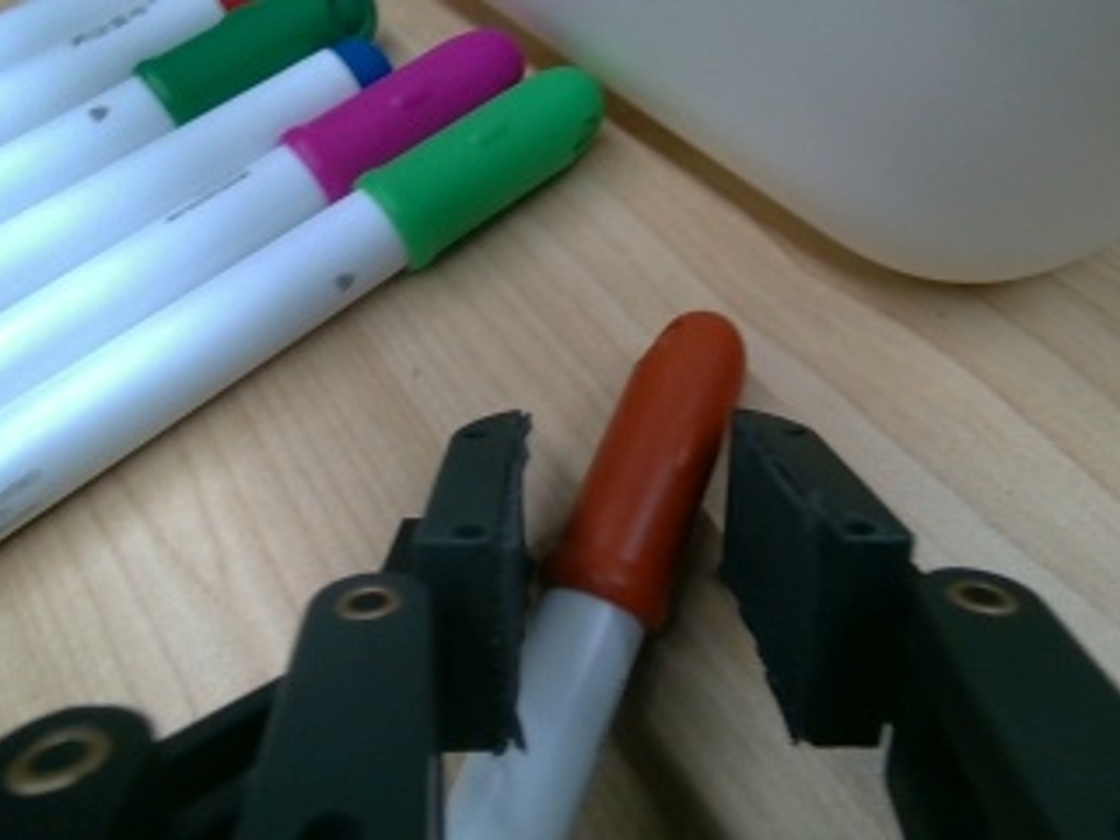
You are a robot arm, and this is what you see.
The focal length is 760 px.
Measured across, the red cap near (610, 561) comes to 1.3cm.
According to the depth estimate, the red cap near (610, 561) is 8.4cm from the camera.
